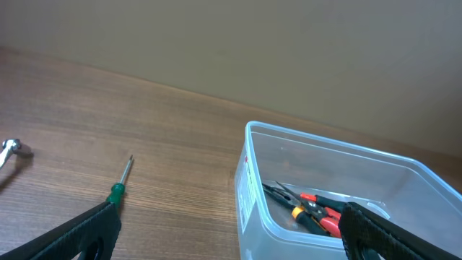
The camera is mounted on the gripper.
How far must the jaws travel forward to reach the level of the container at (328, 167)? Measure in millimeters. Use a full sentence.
Depth-wise, along the approach, the container at (328, 167) lies in front of the fingers by 247 mm.
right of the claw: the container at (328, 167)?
Yes
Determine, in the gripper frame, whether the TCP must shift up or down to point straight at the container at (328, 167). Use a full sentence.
To aim directly at the container at (328, 167), the end effector must shift, in its own frame, down.
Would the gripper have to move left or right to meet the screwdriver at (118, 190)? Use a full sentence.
The screwdriver at (118, 190) lies to the gripper's left.
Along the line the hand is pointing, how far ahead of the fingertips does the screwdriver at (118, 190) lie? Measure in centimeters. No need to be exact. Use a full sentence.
Projected onto the approach axis, the distance from the fingertips to the screwdriver at (118, 190) comes to 15 cm.
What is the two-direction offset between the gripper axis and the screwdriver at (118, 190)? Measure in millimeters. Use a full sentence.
To center the screwdriver at (118, 190) on the tool axis, the gripper moves 133 mm left and 112 mm down.
